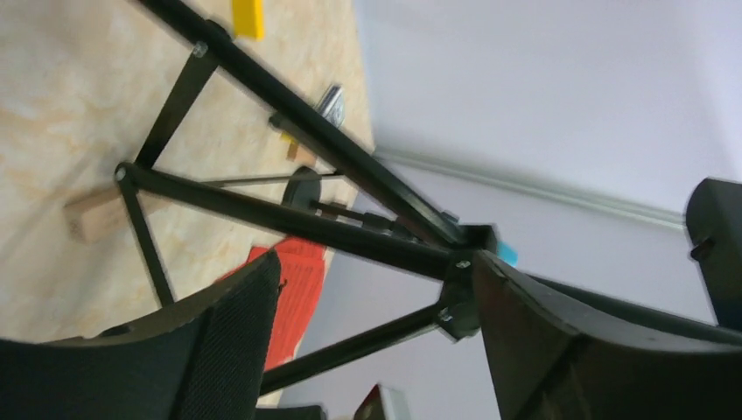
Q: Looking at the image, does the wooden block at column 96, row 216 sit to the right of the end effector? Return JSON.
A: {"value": false}
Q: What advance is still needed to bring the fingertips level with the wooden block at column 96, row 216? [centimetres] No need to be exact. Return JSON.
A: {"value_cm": 7}
